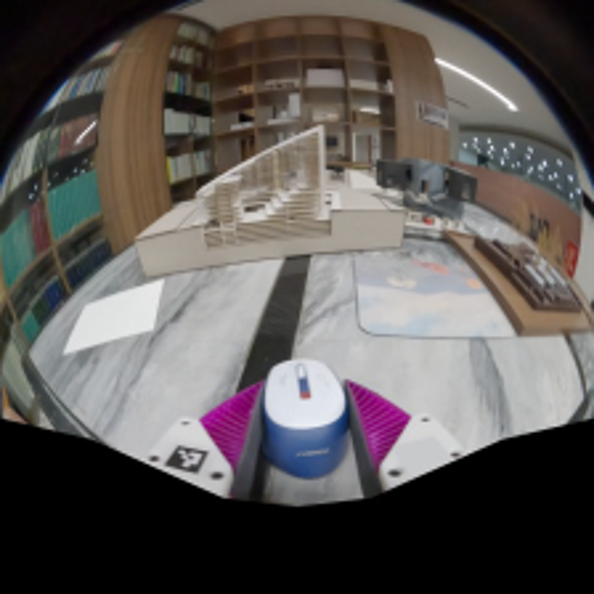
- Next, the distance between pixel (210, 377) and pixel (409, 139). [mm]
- ~2898 millimeters
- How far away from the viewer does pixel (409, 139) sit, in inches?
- ~76.6 inches
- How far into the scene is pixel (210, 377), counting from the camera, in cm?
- ~21.3 centimeters
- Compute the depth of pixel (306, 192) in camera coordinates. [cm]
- ~37.6 centimeters
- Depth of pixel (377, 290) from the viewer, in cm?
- ~33.3 centimeters
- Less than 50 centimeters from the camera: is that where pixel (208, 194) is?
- yes
